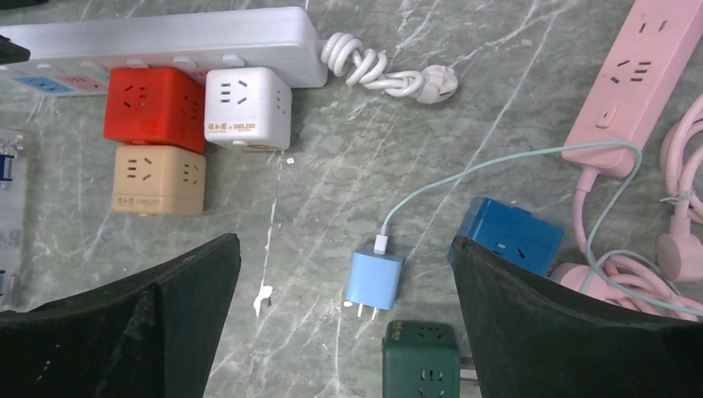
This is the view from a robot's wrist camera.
Left of the end effector or right of it, where's the pink power strip near (660, 35)? right
So if I just push forward from here, do I pass within 40 millimetres of the white plug near (247, 93)? no
Estimate the left/right move needed to align the gripper with the dark green cube plug near (420, 347). right by 53 millimetres
Which is closer, the blue cube socket near (501, 225) or the white power strip near (198, 43), to the gripper fingertips? the blue cube socket
How far ahead of the fingertips, along the gripper's axis, is the dark green cube plug near (420, 347)? 5 millimetres
What's the approach-axis offset to the pink power strip near (660, 35) from the fingertips? 171 millimetres
